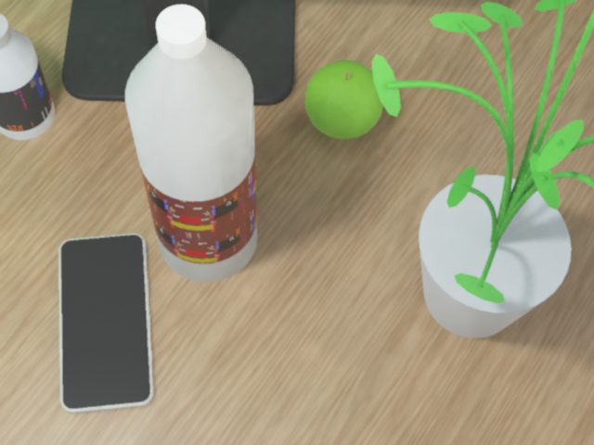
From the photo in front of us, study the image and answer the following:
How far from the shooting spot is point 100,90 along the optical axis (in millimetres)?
981

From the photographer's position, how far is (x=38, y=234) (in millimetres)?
926

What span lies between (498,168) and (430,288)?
183 millimetres

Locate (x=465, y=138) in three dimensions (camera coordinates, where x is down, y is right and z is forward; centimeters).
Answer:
(-7.9, 15.8, 97.8)

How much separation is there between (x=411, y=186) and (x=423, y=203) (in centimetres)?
2.0

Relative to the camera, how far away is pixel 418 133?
0.979 meters

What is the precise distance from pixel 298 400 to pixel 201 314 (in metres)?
0.112

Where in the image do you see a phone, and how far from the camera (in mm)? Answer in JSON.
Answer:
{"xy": [104, 324], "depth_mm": 881}

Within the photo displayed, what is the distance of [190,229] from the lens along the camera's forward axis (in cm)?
81.4

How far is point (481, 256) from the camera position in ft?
2.652

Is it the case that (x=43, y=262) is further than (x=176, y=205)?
Yes

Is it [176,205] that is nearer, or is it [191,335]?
[176,205]

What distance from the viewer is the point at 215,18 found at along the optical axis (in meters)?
1.020

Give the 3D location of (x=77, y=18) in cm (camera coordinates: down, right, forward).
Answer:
(-19.9, -21.3, 101.6)

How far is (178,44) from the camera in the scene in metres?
0.642

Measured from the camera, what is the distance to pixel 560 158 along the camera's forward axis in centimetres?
60.2

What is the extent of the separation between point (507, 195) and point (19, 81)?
1.397 feet
